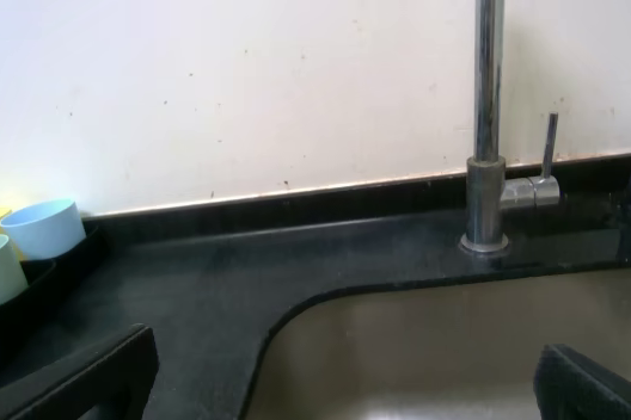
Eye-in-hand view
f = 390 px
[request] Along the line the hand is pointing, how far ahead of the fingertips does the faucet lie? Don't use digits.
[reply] Twenty-nine centimetres.
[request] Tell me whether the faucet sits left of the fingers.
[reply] No.
